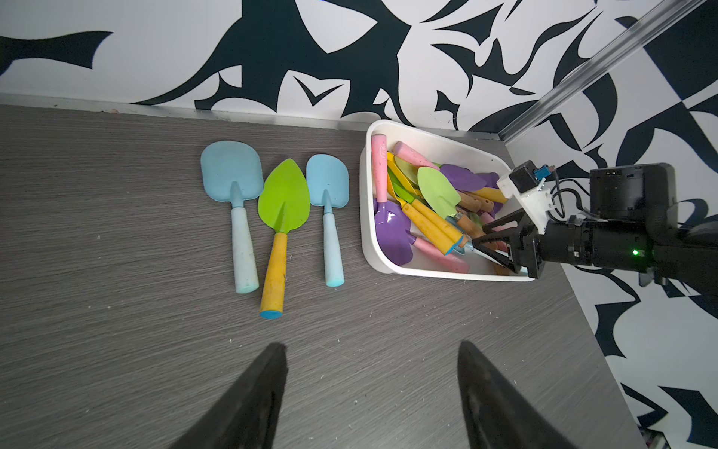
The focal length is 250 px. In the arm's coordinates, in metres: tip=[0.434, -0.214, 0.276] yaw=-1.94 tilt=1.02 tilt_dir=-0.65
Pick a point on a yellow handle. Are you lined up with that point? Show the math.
Yellow handle: at (273, 295)
Going straight down, the gripper lands at: (276, 359)
Gap right in the picture ≈ -0.018 m
Gap up in the picture ≈ 0.061 m
Picture right, in the arm's axes = (cos(yaw), sin(yaw)) = (cos(-1.94), sin(-1.94)) = (-0.361, -0.933)
Picture up, in the arm's axes = (-sin(yaw), cos(yaw)) = (0.933, -0.361)
Move = gap right · picture right + gap up · picture up = -0.018 · (-0.361, -0.933) + 0.061 · (0.933, -0.361) = (0.063, -0.005) m
Goal = tip + move = (0.434, -0.214) + (0.063, -0.005) = (0.497, -0.219) m
Length of the move = √(0.063² + (-0.005)²) = 0.063 m
Lined up (within 0.02 m)? 0.063 ≥ 0.02, so no
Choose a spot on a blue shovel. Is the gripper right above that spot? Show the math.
Blue shovel: at (230, 162)
Going straight down, the gripper lands at: (276, 359)
Gap right in the picture ≈ -0.103 m
Gap up in the picture ≈ 0.226 m
Picture right, in the arm's axes = (cos(yaw), sin(yaw)) = (cos(-1.94), sin(-1.94)) = (-0.361, -0.933)
Picture up, in the arm's axes = (-sin(yaw), cos(yaw)) = (0.933, -0.361)
Move = gap right · picture right + gap up · picture up = -0.103 · (-0.361, -0.933) + 0.226 · (0.933, -0.361) = (0.248, 0.015) m
Goal = tip + move = (0.434, -0.214) + (0.248, 0.015) = (0.682, -0.199) m
Length of the move = √(0.248² + 0.015²) = 0.248 m
Lined up (within 0.02 m)? 0.248 ≥ 0.02, so no
